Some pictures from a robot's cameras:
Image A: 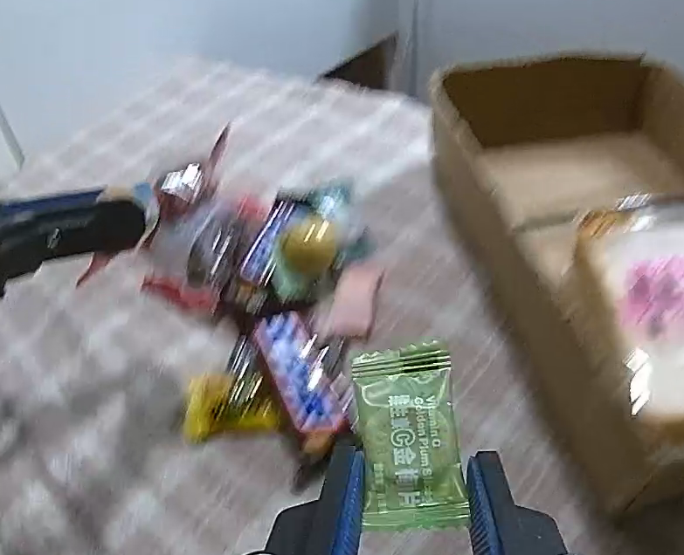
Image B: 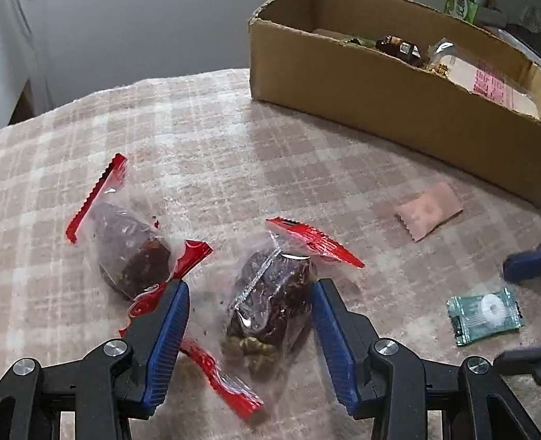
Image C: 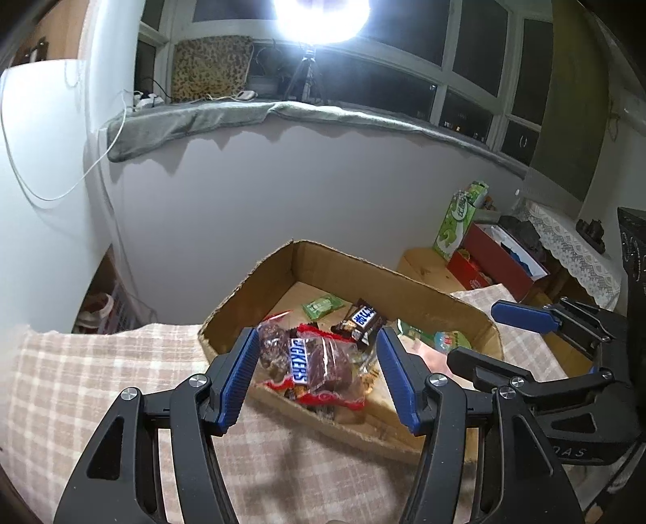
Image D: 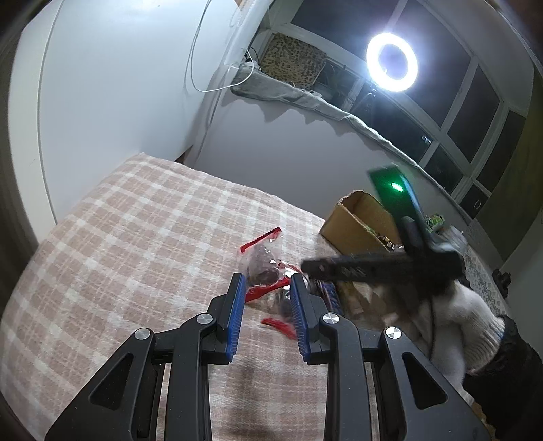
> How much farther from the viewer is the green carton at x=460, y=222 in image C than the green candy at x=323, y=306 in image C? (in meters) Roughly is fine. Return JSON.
{"result_m": 0.48}
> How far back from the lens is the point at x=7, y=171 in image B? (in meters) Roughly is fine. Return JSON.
{"result_m": 0.17}
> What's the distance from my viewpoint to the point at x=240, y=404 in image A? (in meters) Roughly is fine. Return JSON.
{"result_m": 0.23}
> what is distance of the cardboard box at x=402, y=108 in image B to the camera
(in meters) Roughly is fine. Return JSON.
{"result_m": 0.18}
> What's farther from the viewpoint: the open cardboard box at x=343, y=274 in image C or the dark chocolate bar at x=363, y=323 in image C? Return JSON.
{"result": "open cardboard box"}
